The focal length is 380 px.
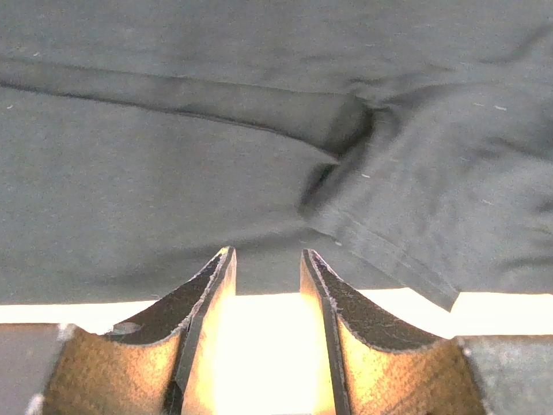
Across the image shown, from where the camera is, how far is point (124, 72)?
0.187 m

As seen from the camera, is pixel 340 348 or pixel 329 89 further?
pixel 329 89

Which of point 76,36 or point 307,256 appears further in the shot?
point 76,36

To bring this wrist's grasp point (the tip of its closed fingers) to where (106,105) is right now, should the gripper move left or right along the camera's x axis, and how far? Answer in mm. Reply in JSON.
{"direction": "left", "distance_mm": 84}

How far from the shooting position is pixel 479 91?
25.6 cm

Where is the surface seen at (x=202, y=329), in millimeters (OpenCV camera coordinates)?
(-15, 24, 74)

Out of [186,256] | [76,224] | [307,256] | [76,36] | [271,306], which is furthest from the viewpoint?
[271,306]

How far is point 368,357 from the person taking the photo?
0.048m

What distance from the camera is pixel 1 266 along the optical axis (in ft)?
0.674

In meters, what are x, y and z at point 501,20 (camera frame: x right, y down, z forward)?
(0.142, -0.118, 0.238)

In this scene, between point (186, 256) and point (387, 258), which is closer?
point (186, 256)

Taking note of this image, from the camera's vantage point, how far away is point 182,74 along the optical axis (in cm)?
19.5

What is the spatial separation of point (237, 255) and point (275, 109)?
9.8 cm

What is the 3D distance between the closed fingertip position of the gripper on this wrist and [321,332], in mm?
66

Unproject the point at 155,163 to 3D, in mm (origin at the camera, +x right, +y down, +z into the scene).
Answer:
(-68, -25, 210)

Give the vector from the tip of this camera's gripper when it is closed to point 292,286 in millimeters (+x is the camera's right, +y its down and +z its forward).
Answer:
(16, 38, 126)

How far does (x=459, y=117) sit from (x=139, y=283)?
24.2 centimetres

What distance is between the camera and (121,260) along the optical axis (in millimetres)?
226

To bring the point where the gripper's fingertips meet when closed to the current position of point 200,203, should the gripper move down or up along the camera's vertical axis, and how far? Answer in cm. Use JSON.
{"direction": "up", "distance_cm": 2.3}

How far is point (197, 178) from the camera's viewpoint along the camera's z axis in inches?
8.67

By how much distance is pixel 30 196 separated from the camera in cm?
19.6

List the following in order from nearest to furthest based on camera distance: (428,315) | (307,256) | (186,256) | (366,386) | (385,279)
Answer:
1. (366,386)
2. (307,256)
3. (186,256)
4. (385,279)
5. (428,315)

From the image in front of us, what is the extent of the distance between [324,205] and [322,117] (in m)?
0.059

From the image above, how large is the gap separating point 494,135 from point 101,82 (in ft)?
0.868

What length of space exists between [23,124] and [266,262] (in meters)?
0.163

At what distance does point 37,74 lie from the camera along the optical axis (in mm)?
176

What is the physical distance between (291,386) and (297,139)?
0.215m
